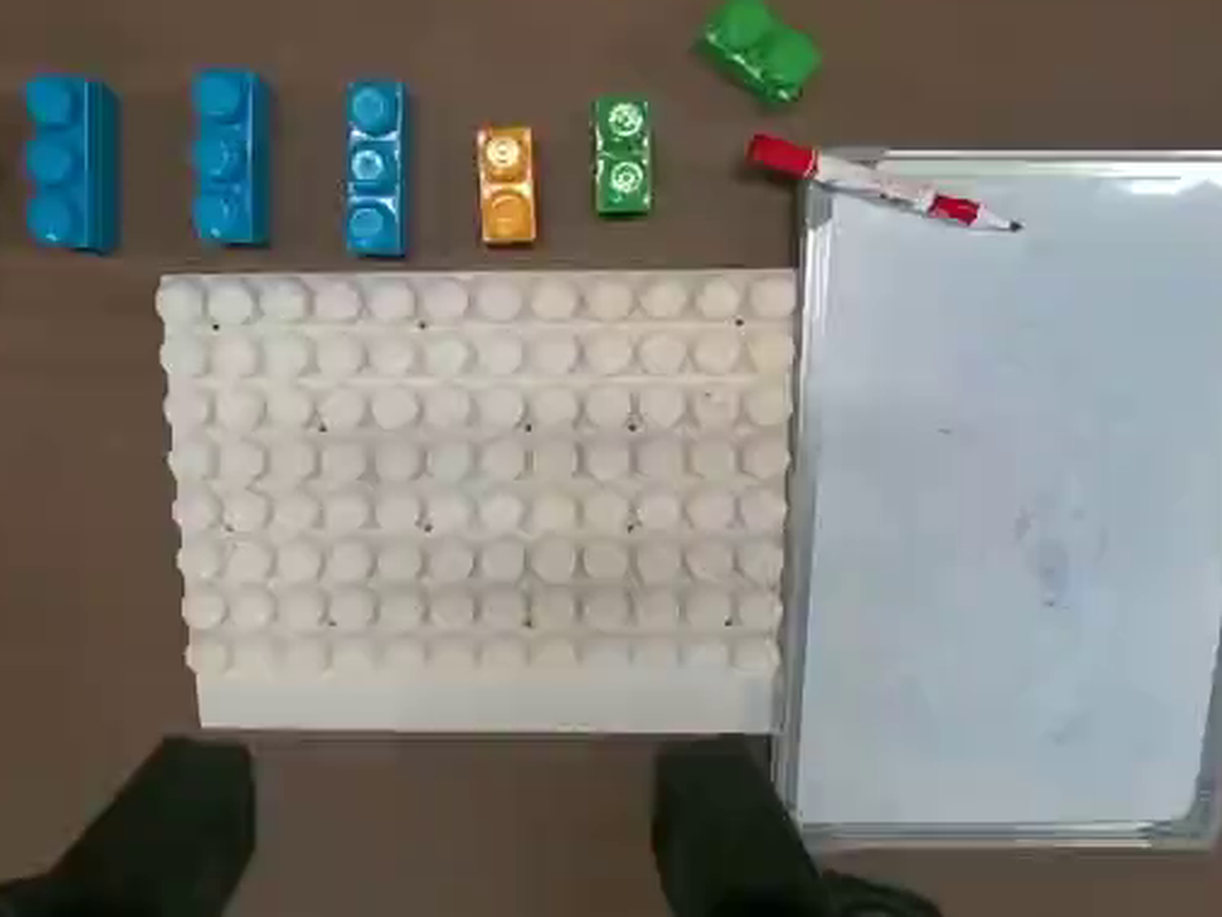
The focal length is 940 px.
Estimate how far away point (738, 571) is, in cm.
57.3
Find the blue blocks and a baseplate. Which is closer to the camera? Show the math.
Blue blocks: pixel (221, 161), depth: about 51.6 cm
Baseplate: pixel (474, 488), depth: about 56.9 cm
Comparison: 51.6 < 56.9
Closer to the camera: blue blocks
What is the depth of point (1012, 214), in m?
0.54
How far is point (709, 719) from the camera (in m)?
0.62
